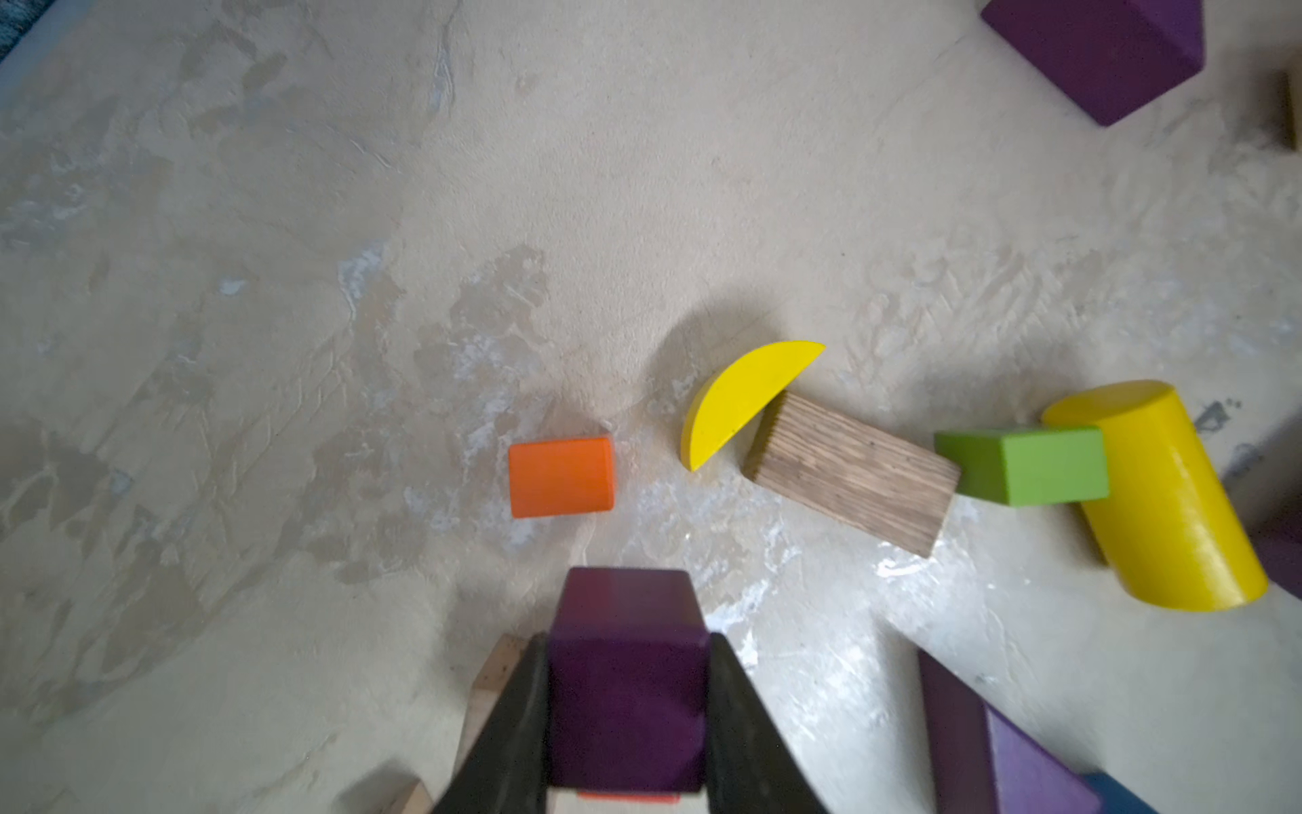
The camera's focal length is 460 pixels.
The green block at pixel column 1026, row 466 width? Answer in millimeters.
20 millimeters
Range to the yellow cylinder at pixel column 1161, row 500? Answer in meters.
0.127 meters
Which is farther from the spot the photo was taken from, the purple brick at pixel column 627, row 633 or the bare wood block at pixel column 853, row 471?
The bare wood block
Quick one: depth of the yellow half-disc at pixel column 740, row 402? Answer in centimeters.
13.0 centimeters
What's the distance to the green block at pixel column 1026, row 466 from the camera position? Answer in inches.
4.9 inches
